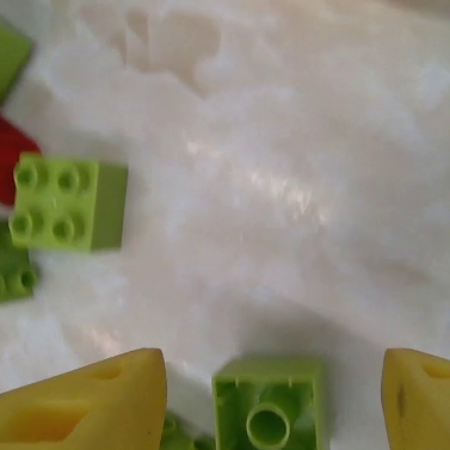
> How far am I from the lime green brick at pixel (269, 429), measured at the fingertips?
2.4 inches
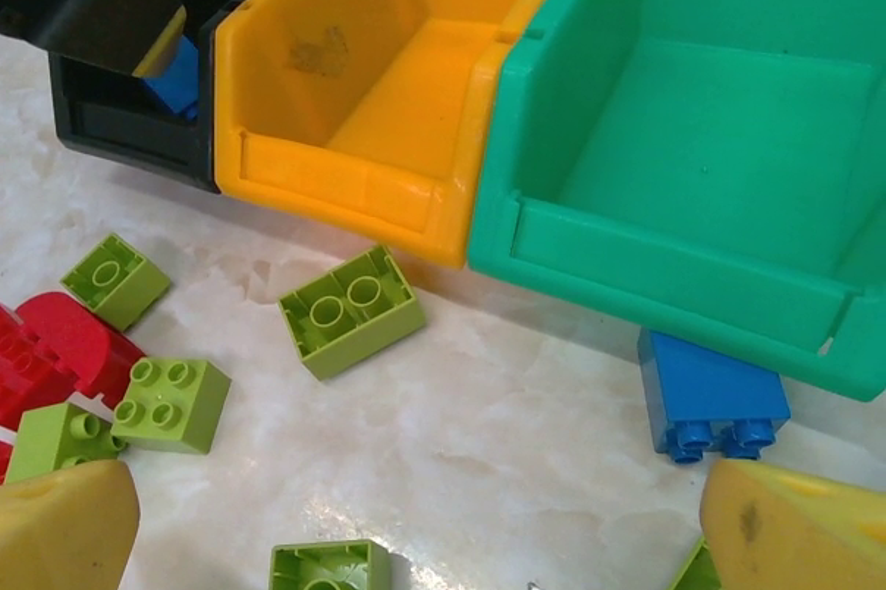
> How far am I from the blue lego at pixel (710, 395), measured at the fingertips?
4.2 inches
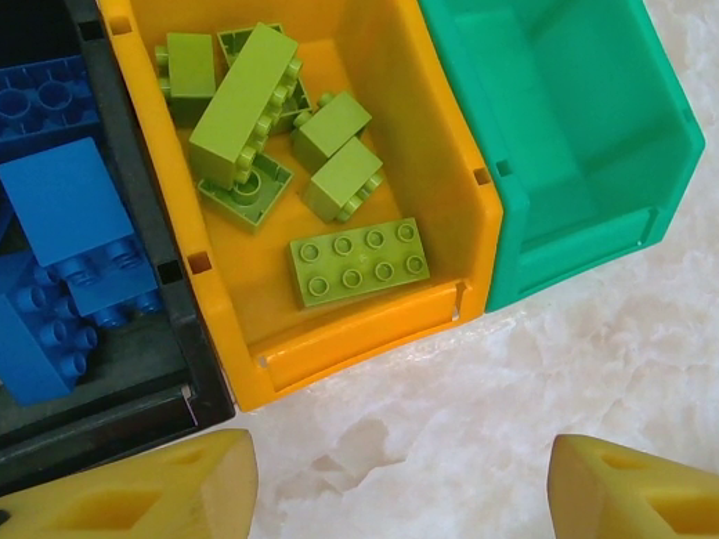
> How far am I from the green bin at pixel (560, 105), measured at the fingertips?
11.3 inches
